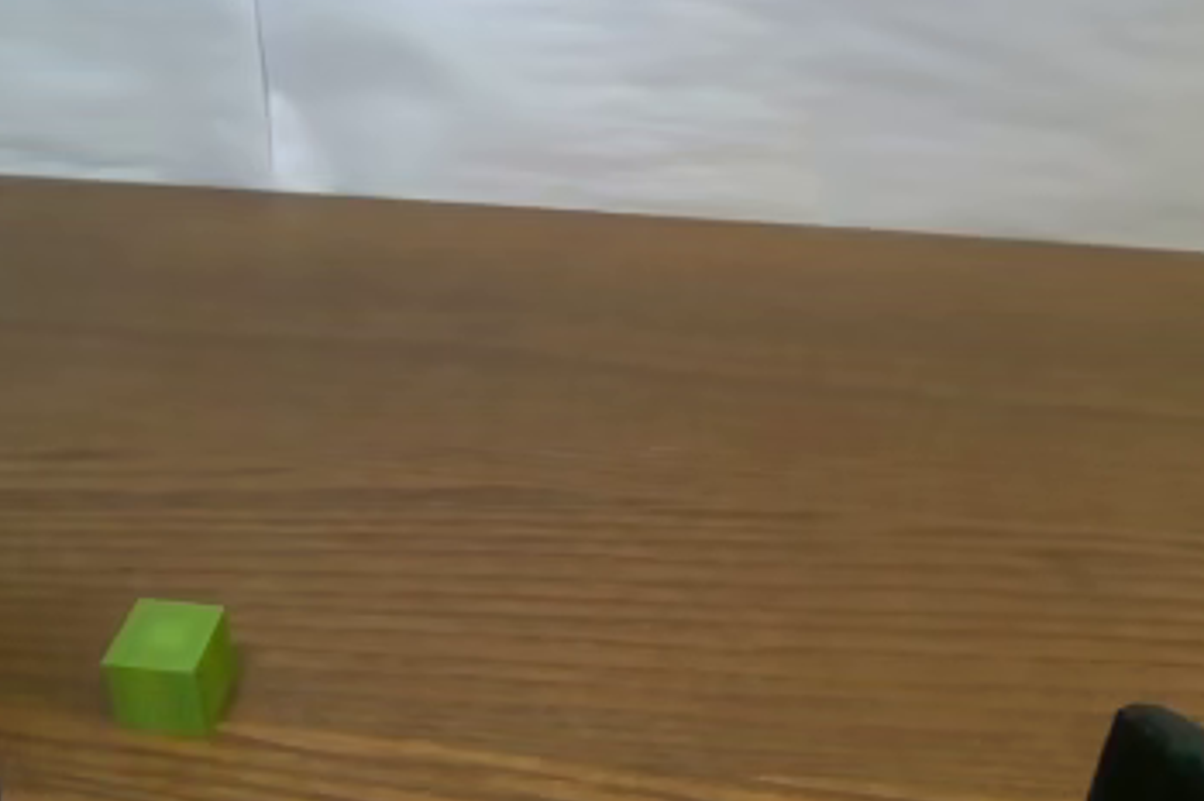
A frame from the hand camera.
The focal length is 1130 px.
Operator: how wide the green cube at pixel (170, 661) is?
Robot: 3.4 centimetres
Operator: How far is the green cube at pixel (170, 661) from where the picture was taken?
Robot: 30.8 centimetres
